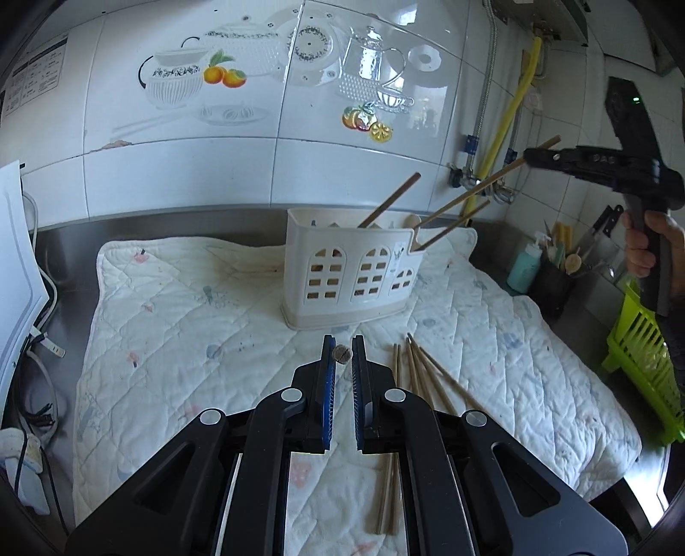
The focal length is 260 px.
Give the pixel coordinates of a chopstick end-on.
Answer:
(341, 353)

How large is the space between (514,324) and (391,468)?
364mm

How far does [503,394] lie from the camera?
28.0cm

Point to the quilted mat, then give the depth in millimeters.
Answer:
(171, 308), 309 millimeters

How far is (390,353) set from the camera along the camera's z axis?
0.32m

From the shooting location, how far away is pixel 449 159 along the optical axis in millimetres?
493

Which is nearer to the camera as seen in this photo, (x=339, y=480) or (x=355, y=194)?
(x=339, y=480)

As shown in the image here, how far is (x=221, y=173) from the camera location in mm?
347

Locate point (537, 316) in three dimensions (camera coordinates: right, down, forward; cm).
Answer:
(40.3, 8.4, 44.4)

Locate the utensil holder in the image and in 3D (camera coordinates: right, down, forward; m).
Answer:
[351,273], at (0.008, -0.004, 0.317)

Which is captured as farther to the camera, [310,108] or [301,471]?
[310,108]

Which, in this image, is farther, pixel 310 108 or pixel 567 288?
pixel 567 288

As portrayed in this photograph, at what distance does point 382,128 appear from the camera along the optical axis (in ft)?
1.33

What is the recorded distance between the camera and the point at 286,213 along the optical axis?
1.323 ft

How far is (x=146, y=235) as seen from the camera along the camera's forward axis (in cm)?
31.7

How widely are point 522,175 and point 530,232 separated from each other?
0.17 metres

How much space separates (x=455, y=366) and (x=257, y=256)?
0.33m

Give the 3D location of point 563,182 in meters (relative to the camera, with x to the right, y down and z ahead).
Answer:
(0.568, -0.245, 0.479)

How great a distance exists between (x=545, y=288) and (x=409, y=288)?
0.41m

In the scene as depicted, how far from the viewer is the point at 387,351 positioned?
1.072 ft
